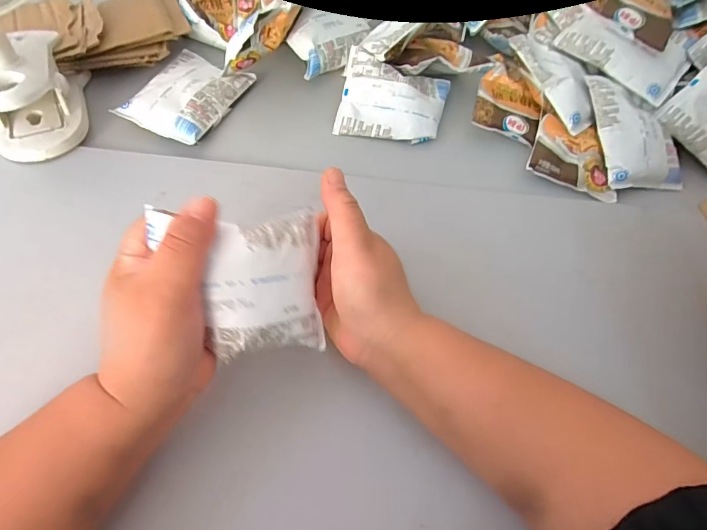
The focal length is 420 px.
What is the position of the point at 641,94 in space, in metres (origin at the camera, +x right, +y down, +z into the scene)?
(0.311, -0.185, 0.467)

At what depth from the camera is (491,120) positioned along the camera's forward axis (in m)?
0.461

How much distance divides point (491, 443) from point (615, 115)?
381 millimetres

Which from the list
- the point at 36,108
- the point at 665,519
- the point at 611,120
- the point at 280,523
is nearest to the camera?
the point at 665,519

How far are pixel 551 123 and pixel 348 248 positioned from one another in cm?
31.9

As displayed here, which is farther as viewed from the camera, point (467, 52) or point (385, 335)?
point (467, 52)

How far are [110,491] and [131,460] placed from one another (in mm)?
20

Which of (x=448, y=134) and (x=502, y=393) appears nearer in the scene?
(x=502, y=393)

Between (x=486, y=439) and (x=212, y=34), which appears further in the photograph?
(x=212, y=34)

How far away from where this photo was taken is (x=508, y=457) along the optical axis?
0.825 ft

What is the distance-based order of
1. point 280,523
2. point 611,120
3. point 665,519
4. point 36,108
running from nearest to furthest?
point 665,519
point 280,523
point 36,108
point 611,120

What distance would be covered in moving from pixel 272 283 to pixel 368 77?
0.301m

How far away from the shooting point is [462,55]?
48.8cm

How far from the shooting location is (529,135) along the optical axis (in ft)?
1.542

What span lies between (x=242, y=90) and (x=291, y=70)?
0.065 metres

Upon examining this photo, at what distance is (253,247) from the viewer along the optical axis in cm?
25.1

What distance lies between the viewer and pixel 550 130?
1.506ft

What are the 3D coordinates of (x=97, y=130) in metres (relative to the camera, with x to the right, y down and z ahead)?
(-0.263, -0.138, 0.424)

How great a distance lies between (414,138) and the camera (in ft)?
1.508

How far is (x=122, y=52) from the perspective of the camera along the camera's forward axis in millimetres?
450

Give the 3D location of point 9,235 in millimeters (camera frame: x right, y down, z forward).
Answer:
(-312, -27, 372)

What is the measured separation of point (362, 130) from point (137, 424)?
1.163 ft

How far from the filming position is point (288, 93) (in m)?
0.494
